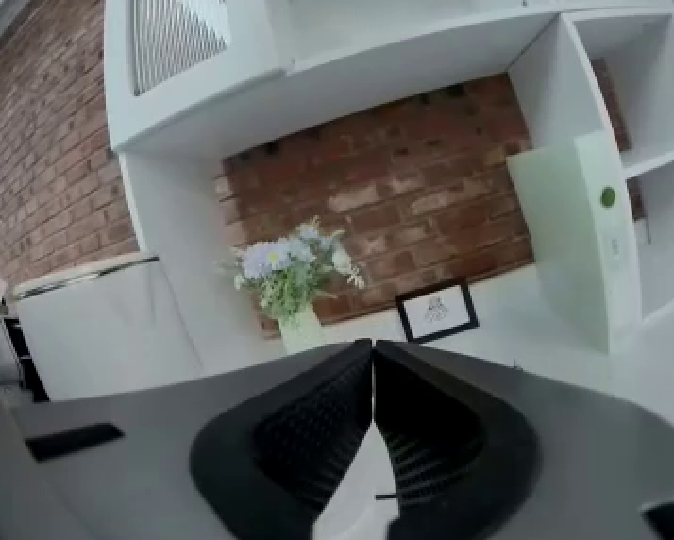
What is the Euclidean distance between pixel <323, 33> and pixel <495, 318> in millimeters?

~734 millimeters

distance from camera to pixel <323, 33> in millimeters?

~482 millimeters

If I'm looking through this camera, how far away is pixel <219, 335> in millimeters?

~536 millimeters

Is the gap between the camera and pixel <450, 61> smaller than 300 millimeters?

No

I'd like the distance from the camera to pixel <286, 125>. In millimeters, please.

~509 millimeters

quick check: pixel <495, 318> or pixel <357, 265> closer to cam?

Pixel <495, 318>

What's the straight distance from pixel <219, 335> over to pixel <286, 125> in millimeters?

~420 millimeters

